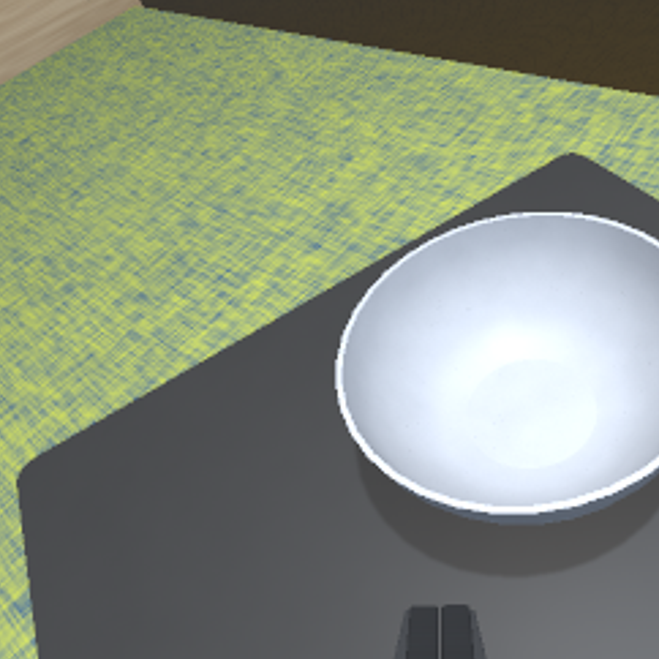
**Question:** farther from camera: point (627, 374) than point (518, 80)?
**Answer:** nope

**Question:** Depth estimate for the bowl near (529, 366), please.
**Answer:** ~33.8 centimetres

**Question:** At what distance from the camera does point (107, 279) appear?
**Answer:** ~55.3 centimetres

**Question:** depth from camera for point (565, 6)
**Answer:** ~222.9 centimetres

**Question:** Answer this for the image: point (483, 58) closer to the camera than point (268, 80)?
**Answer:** nope

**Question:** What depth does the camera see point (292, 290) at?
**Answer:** ~46.3 centimetres

